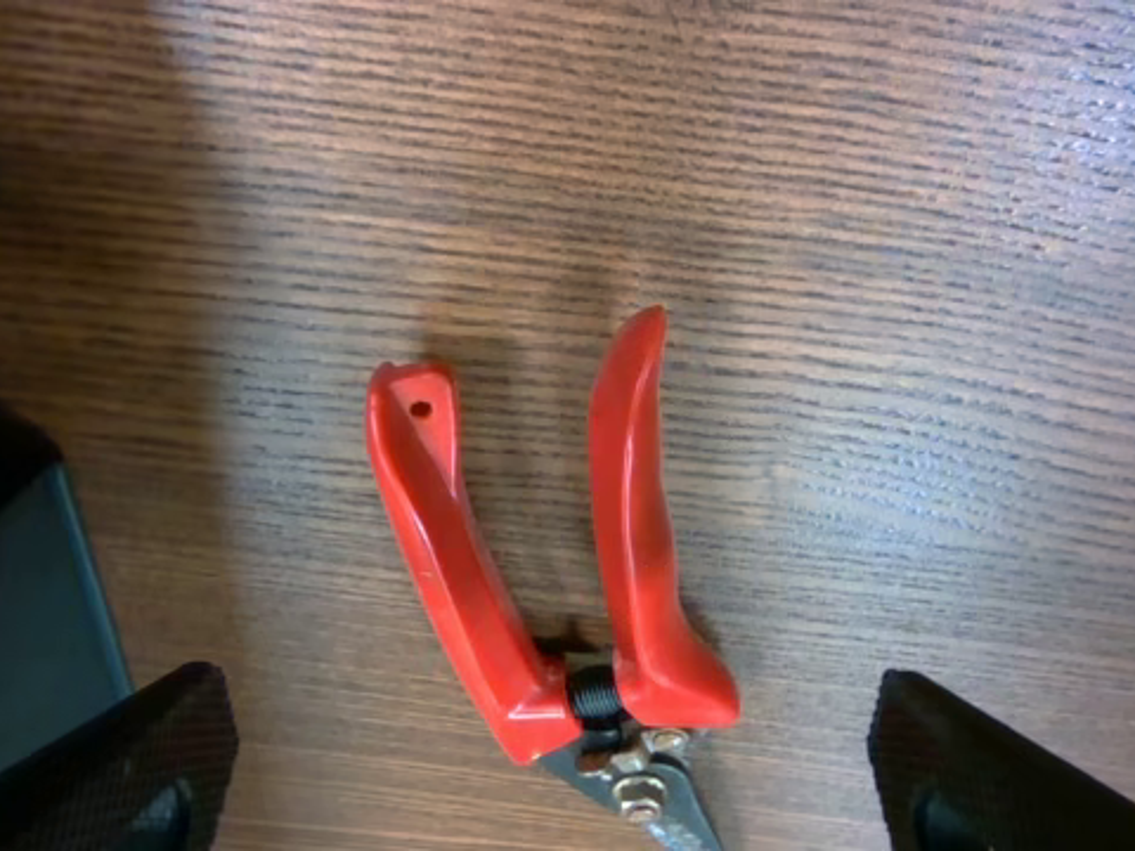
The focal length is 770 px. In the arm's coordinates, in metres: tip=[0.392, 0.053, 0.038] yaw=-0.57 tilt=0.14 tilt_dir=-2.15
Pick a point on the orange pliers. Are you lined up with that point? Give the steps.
Orange pliers: at (604, 719)
Spot straight below the gripper: (554, 469)
Offset right in the picture ~ 0.010 m
Offset up in the picture ~ -0.056 m
Picture right, in the arm's axes = (cos(yaw), sin(yaw)) = (cos(-0.57), sin(-0.57)) = (0.842, -0.540)
Picture up, in the arm's axes = (-sin(yaw), cos(yaw)) = (0.540, 0.842)
Move = offset right * picture right + offset up * picture up = 0.010 * (0.842, -0.540) + (-0.056) * (0.540, 0.842) = (-0.022, -0.053) m
Target = tip + move = (0.392, 0.053) + (-0.022, -0.053) = (0.370, 0.000) m
Length of the move = sqrt((-0.022)**2 + (-0.053)**2) = 0.057 m
Lined up (within 0.02 m)? 0.057 >= 0.02, so no
